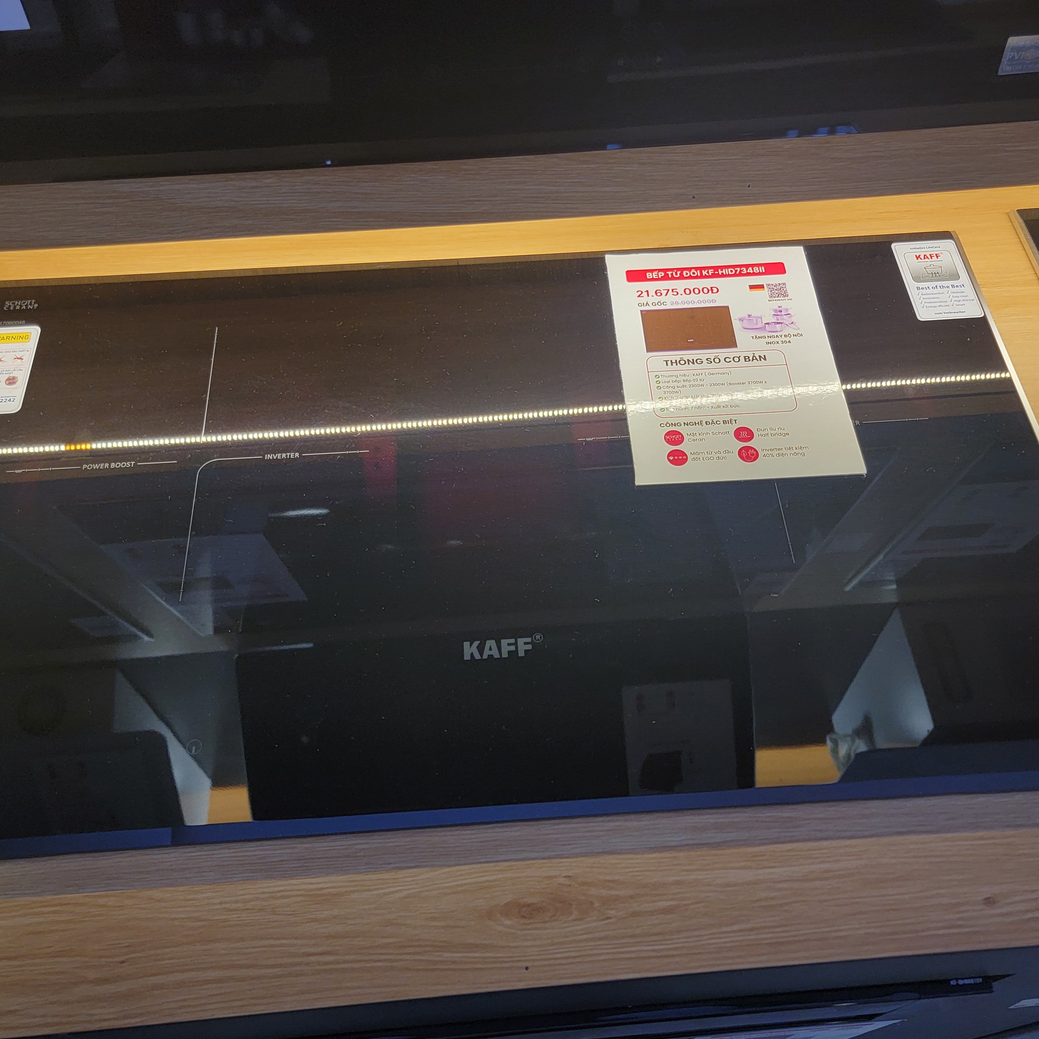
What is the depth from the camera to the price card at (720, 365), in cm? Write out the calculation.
Edges: (606, 256), (865, 472)
Physical size across the line of sight ≈ 23.4 cm
Size in the image = √((865 - 606)² + (472 - 256)²) = 337 px
Focal length ≈ 970 px
Distance from the camera = focal length · physical size / size in the image = 970 · 23.4 / 337 = 67.4 cm
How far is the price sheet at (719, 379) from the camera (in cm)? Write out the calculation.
Edges: (606, 257), (866, 470)
Physical size across the line of sight ≈ 23.5 cm
Size in the image = √((866 - 606)² + (470 - 257)²) = 336 px
Distance from the camera = focal length · physical size / size in the image = 970 · 23.5 / 336 = 67.8 cm
